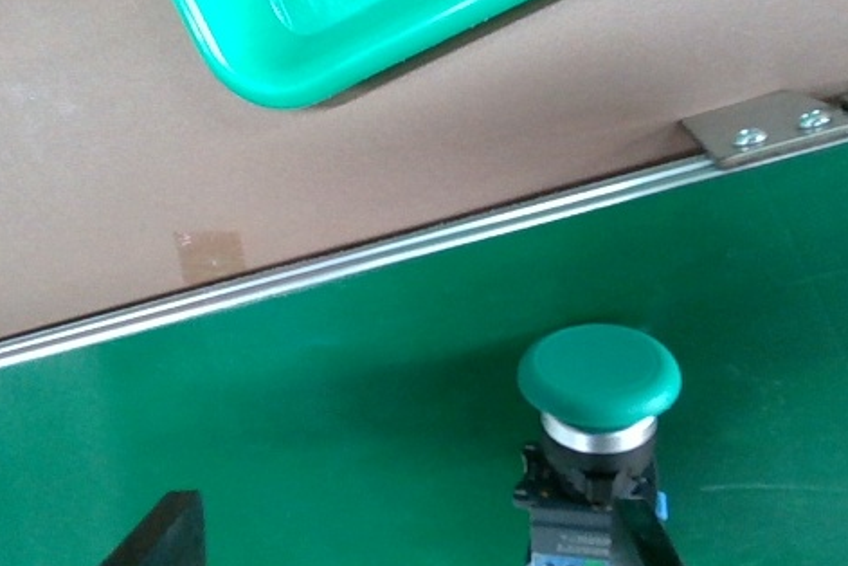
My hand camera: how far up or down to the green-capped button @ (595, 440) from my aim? Up 18 mm.
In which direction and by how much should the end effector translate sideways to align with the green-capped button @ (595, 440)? Right 42 mm.
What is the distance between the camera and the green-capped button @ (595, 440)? About 163 mm.
